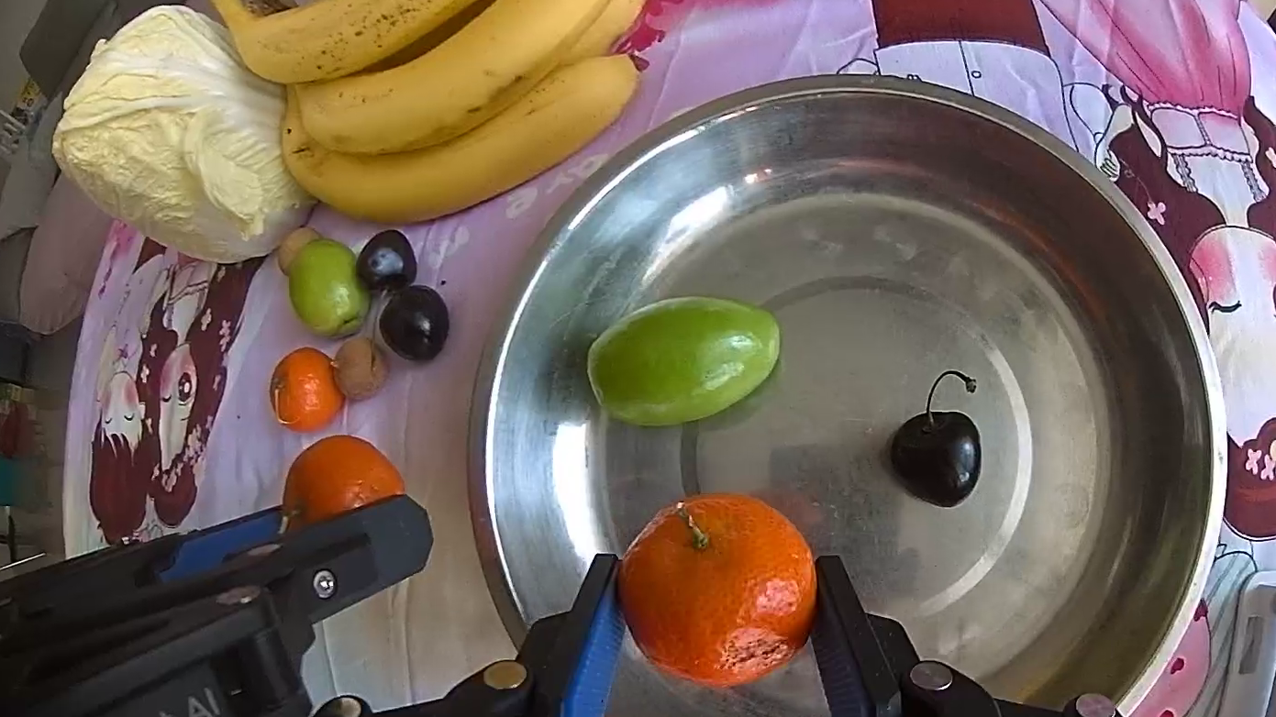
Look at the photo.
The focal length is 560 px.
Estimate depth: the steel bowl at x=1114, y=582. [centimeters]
14.4cm.
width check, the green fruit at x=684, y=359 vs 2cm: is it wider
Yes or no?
Yes.
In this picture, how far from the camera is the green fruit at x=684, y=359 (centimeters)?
16.0cm.
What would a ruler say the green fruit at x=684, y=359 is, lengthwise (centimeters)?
5.9cm.
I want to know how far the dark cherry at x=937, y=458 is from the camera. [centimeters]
15.0cm.
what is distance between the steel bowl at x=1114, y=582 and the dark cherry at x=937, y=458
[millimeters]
80mm.
